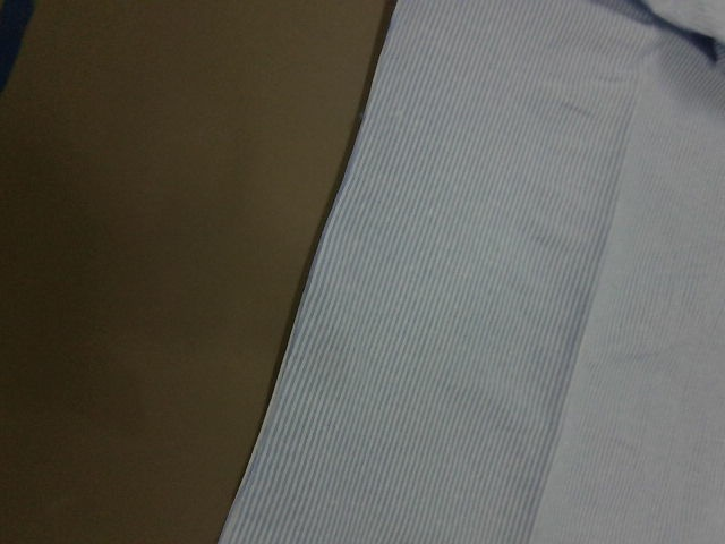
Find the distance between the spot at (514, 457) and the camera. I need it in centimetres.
24.2
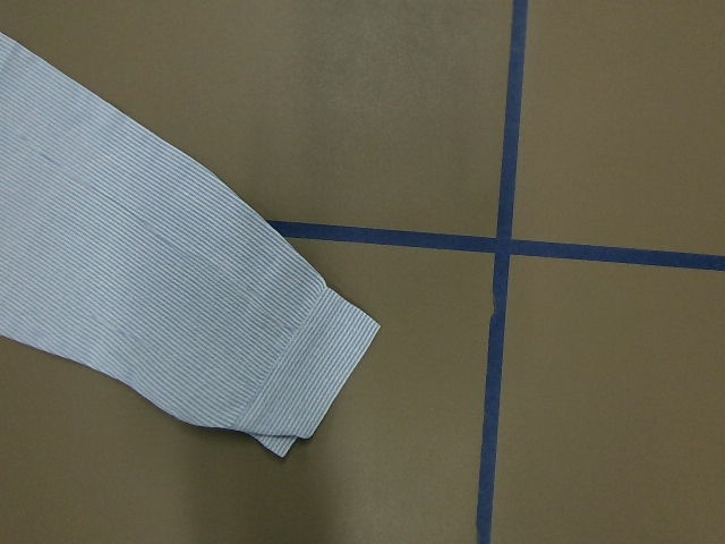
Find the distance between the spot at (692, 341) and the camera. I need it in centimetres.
34.5
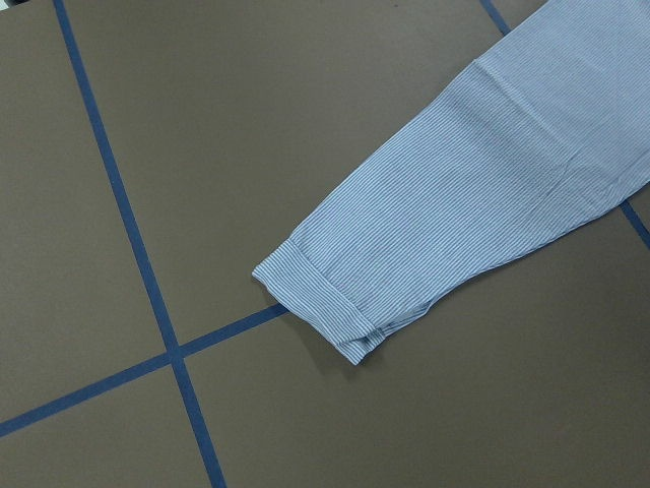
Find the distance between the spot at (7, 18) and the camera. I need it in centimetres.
47.3
